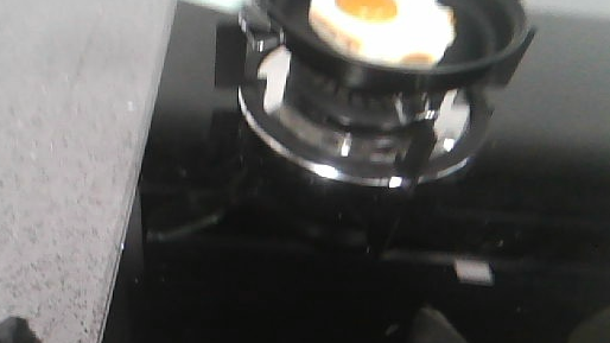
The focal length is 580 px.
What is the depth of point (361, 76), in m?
0.32
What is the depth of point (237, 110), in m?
0.41
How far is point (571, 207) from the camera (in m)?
0.37
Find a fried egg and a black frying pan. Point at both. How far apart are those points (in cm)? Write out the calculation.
Fried egg: at (382, 21), depth: about 35.9 cm
Black frying pan: at (493, 30), depth: about 36.7 cm
Gap across the image: about 7.1 cm
Depth gap = 36.7 - 35.9 = 0.8 cm
Total distance = sqrt(gap across the image^2 + depth gap^2) = sqrt(7.1^2 + 0.8^2) = 7.1 cm
